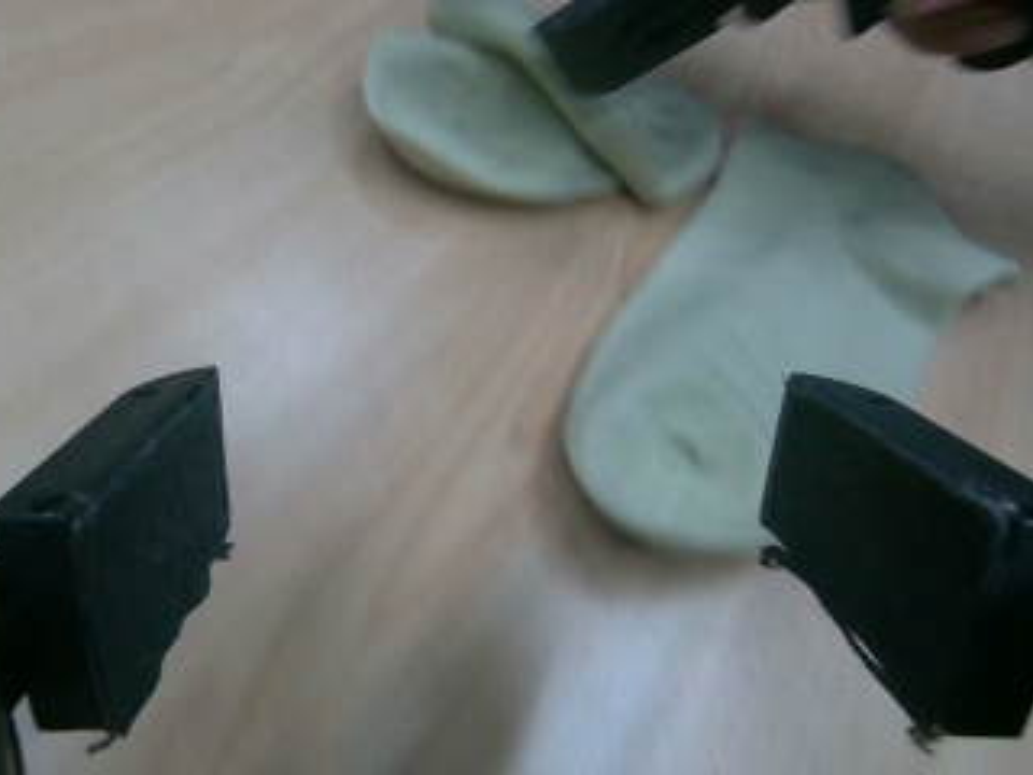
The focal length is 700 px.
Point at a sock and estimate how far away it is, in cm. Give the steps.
Pixel: (469, 121)
Opposite edges: (366, 78), (613, 181)
Apparent size = √((613 - 366)² + (181 - 78)²) = 268 px
Actual size ≈ 7.7 cm
Depth = focal length × actual size / apparent size = 700 × 7.7 / 268 = 20.1 cm
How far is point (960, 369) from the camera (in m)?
0.200
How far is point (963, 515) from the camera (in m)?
0.066
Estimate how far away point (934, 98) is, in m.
0.300
